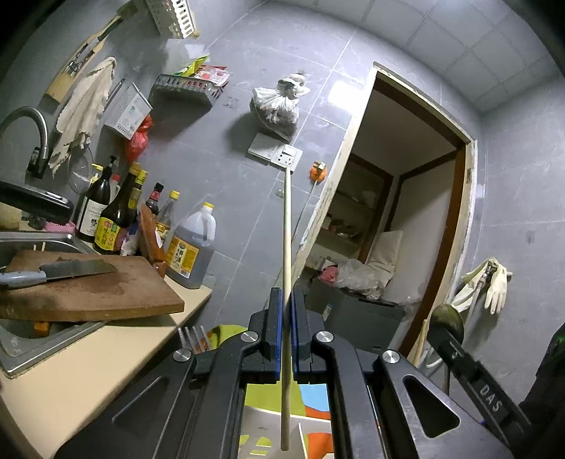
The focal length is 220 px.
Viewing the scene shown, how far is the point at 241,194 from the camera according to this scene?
2.240 ft

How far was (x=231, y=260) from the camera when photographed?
68.0 cm

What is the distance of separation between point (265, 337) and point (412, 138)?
1.963 m

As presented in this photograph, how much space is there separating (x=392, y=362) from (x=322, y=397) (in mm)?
319

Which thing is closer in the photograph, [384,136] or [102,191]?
[102,191]

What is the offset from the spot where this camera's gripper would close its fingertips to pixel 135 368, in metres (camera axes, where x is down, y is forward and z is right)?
(0.135, 0.064, -0.193)

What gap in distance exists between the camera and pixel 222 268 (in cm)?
67.7

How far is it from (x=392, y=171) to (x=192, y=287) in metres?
2.163

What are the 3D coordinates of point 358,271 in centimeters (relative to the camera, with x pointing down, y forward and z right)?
(20.5, 128.8, 46.7)

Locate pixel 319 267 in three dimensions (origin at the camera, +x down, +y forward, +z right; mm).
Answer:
(268, 1952, 329)

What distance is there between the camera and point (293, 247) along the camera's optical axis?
0.706 metres

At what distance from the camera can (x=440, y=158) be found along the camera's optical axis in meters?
1.307

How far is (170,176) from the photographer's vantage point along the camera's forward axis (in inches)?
25.90

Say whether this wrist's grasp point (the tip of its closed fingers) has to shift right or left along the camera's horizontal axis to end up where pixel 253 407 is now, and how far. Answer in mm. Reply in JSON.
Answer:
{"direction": "left", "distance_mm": 20}

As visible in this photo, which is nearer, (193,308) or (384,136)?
(193,308)

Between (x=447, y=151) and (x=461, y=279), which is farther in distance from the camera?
(x=447, y=151)

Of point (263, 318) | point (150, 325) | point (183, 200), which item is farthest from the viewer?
point (183, 200)

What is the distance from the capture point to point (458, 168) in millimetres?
894

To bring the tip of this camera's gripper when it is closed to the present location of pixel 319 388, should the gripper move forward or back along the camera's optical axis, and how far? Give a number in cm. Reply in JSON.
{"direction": "forward", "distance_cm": 18.1}

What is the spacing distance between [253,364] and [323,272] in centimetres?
175.4

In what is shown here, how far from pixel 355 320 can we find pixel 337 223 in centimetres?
114.5

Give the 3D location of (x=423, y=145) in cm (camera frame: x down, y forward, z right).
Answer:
(-80.0, 145.3, 119.7)

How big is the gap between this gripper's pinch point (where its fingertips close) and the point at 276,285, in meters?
0.581

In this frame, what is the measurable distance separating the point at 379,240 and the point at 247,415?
1.898m

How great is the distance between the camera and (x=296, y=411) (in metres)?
0.237

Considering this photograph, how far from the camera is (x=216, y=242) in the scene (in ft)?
2.215

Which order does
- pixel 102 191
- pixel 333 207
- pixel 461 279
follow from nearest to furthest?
pixel 102 191, pixel 461 279, pixel 333 207
